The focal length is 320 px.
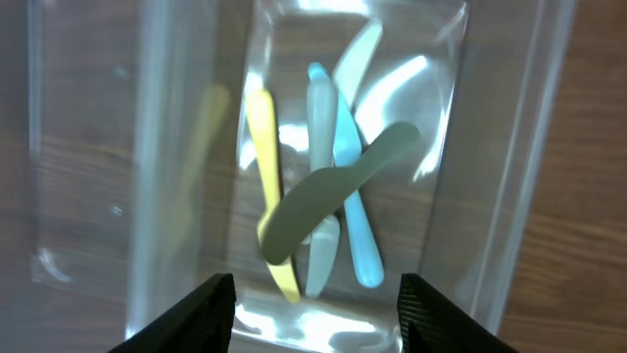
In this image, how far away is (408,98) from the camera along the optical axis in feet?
0.778

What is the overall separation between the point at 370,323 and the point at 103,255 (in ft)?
0.807

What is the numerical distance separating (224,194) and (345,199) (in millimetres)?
101

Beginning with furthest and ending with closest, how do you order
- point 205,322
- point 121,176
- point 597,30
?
1. point 121,176
2. point 597,30
3. point 205,322

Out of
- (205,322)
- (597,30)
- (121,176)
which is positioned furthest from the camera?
(121,176)

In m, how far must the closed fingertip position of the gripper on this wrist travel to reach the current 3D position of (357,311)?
0.190

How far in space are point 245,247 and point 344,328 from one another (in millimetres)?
108

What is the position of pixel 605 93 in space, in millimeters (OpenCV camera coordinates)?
(206, -57, 220)

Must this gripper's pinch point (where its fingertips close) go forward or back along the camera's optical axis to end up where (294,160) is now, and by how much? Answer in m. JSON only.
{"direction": "forward", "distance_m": 0.160}

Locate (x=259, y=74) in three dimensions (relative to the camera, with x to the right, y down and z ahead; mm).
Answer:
(-40, -79, 249)

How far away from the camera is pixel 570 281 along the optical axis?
0.239 m

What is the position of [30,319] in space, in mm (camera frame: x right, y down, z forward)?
(-273, 140, 308)

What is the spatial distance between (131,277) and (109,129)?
134 millimetres

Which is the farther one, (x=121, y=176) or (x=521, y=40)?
(x=121, y=176)

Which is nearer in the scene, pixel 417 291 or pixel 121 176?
pixel 417 291

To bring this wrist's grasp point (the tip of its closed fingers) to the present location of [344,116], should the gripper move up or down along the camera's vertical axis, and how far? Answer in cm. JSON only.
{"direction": "up", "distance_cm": 7.8}

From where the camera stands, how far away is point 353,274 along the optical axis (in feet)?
0.852

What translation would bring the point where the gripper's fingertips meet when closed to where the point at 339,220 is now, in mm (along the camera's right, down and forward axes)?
(23, 0, 155)

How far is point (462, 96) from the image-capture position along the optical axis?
0.232m

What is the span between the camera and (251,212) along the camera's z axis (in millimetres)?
265

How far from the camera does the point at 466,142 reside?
236mm

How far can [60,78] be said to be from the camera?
0.892 ft

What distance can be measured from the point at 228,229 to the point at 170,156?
0.259 ft

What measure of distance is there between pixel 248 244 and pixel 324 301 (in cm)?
8.0

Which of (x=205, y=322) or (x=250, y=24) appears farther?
(x=250, y=24)

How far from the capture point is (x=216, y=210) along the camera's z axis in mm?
269

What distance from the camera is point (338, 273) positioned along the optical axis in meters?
0.261
